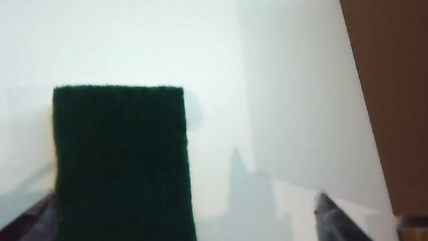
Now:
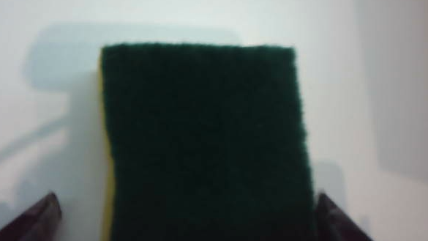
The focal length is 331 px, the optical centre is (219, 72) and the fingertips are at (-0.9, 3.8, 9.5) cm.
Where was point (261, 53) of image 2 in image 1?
[161, 91]
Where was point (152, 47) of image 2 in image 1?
[87, 88]
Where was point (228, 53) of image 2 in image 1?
[138, 91]
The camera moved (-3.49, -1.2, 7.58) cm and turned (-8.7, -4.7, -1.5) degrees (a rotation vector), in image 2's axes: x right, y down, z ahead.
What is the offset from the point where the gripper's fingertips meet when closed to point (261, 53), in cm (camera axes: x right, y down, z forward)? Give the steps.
Same point in image 1: (161, 91)
Lens distortion: small
Corrected for the turn = (161, 91) rotated by (8.7, 4.7, 1.5) degrees = (189, 40)
Parallax in x = 189 - 261 = -72 px
Pixels from centre = 189 - 219 = -30 px
Depth = (focal length × move right - pixels from centre × move ahead) / parallax = (331 × (-3.49) - (-30) × 7.58) / (-72) = (-1155.19 - (-227.4)) / (-72) = -927.79 / (-72) = 12.9 cm
Right of the camera = (x - centre x) × depth / focal length = (261 - 219) × 12.9 / 331 = 1.6 cm
Down from the camera = (y - centre y) × depth / focal length = (53 - 72) × 12.9 / 331 = -0.7 cm
From the fingertips = (right, down, depth) - fingertips = (1.6, -0.7, 12.9) - (-0.9, 3.8, 9.5) = (2.5, -4.5, 3.4) cm
Between the fingers? no
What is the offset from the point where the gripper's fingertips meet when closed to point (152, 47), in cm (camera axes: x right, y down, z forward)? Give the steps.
Same point in image 1: (87, 88)
Lens distortion: small
Corrected for the turn = (87, 88) rotated by (8.7, 4.7, 1.5) degrees = (117, 35)
Parallax in x = 117 - 152 = -35 px
Pixels from centre = 117 - 219 = -102 px
Depth = (focal length × move right - pixels from centre × move ahead) / parallax = (331 × (-3.49) - (-102) × 7.58) / (-35) = (-1155.19 - (-773.16)) / (-35) = -382.03 / (-35) = 10.9 cm
Right of the camera = (x - centre x) × depth / focal length = (152 - 219) × 10.9 / 331 = -2.2 cm
Down from the camera = (y - centre y) × depth / focal length = (47 - 72) × 10.9 / 331 = -0.8 cm
From the fingertips = (right, down, depth) - fingertips = (-2.2, -0.8, 10.9) - (-0.9, 3.8, 9.5) = (-1.3, -4.6, 1.4) cm
Between the fingers? no
